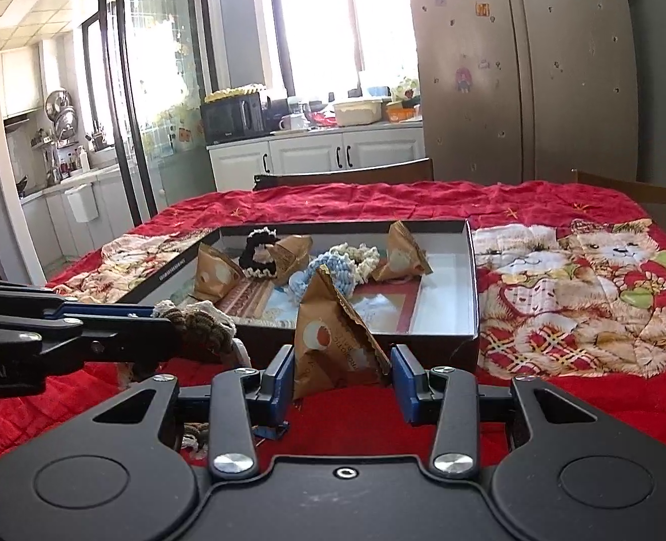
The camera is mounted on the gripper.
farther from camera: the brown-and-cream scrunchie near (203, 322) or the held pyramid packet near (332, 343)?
brown-and-cream scrunchie
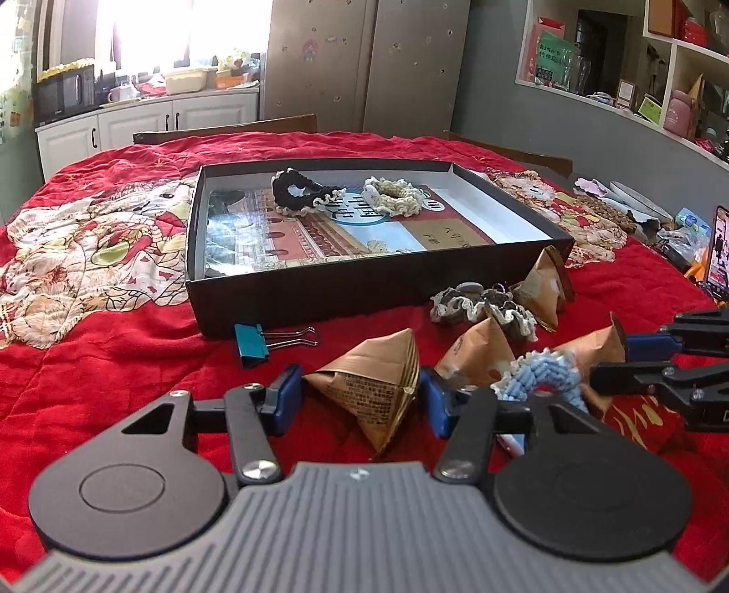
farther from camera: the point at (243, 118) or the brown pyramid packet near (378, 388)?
point at (243, 118)
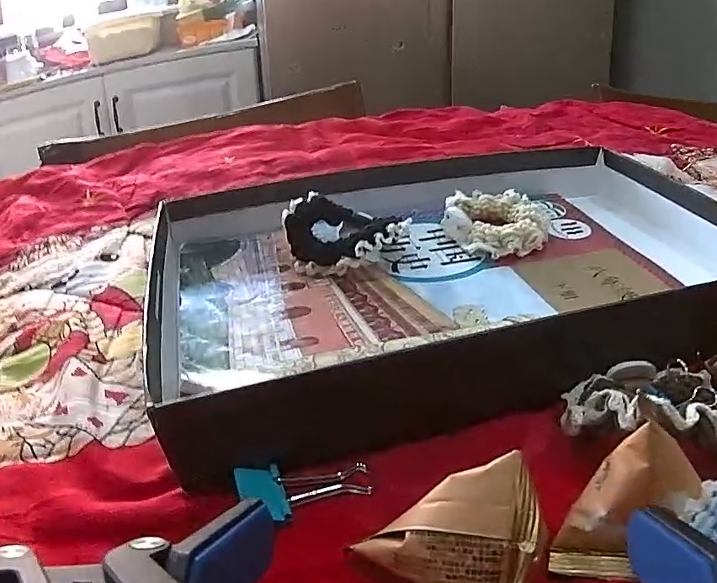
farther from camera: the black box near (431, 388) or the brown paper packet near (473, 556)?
black box
